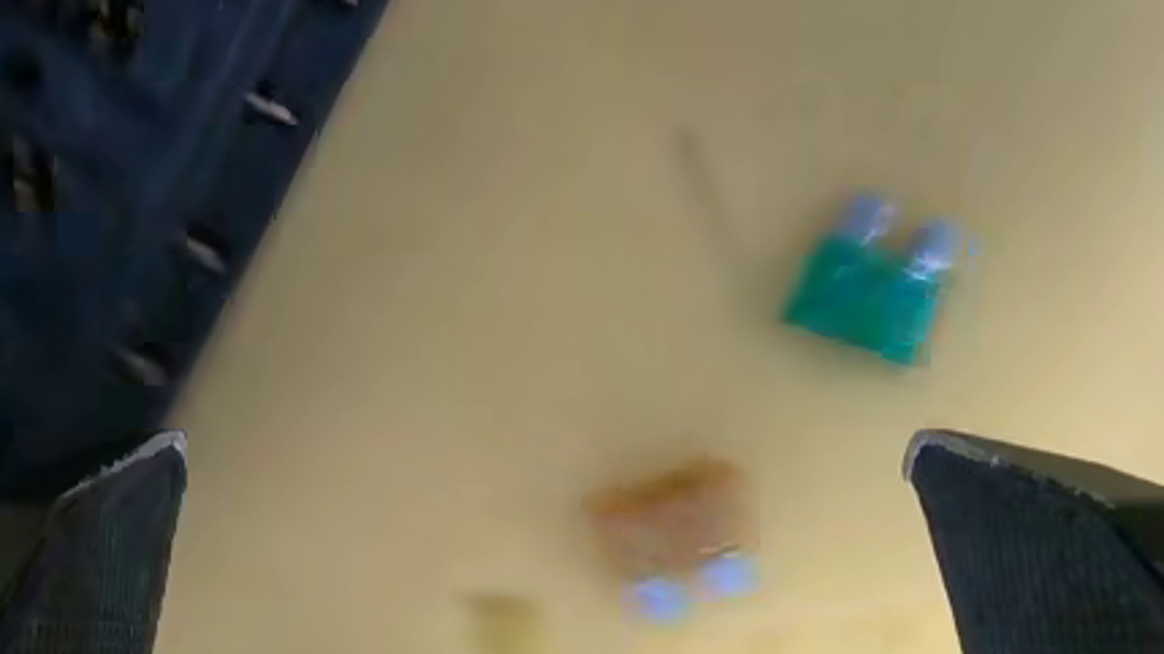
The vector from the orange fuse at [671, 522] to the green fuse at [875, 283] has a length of 3.7 centimetres.
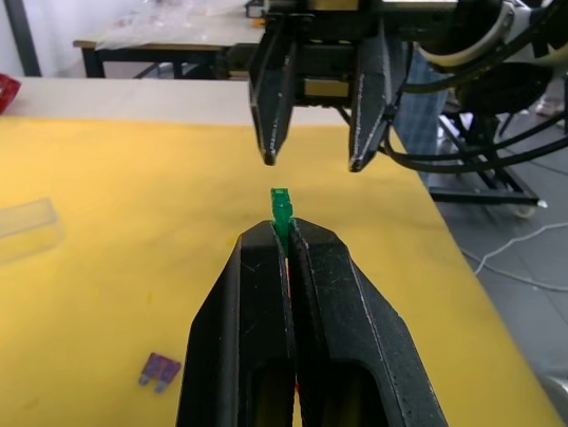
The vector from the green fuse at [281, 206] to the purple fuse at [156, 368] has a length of 15.6 centimetres.
